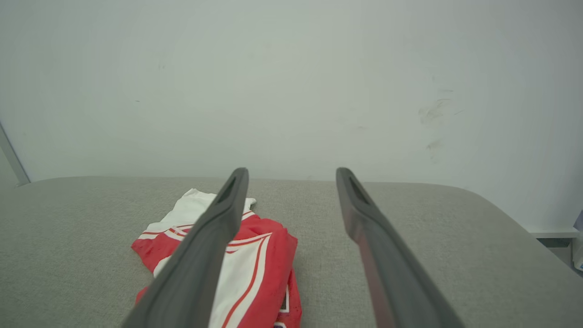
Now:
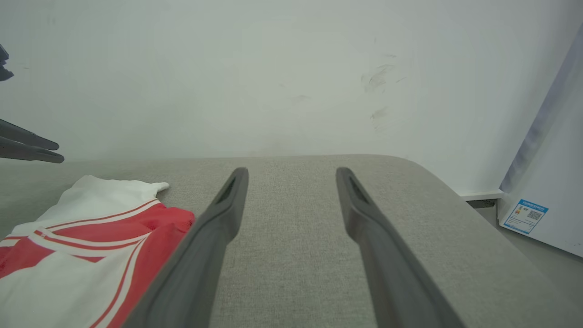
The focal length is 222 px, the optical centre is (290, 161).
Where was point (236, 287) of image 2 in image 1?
[325, 286]
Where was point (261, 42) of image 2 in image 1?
[326, 82]
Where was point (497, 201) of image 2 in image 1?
[572, 241]
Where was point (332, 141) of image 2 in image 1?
[388, 170]
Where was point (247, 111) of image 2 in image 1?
[309, 140]
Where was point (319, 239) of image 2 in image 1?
hidden
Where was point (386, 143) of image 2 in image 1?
[444, 173]
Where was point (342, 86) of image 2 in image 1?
[399, 119]
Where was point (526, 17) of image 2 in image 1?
out of view
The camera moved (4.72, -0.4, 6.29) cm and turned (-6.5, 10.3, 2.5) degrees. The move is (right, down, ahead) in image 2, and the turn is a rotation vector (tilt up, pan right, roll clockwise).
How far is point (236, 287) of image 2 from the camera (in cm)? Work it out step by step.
In image 1: (325, 286)
Lens distortion: small
With the camera's turn undone = (325, 286) rotated by (6.5, -10.3, -2.5) degrees = (289, 253)
Parallax in x = 289 - 236 = 53 px
Pixels from centre = 289 - 290 = -1 px
Depth = (focal length * move right - pixels from centre * move ahead) / parallax = (222 * 4.72 - (-1) * 6.29) / 53 = (1047.84 - (-6.29)) / 53 = 1054.13 / 53 = 19.9 cm
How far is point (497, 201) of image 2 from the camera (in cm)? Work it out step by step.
In image 1: (572, 241)
Lens distortion: too large to triangulate
Estimated depth: about 79.4 cm
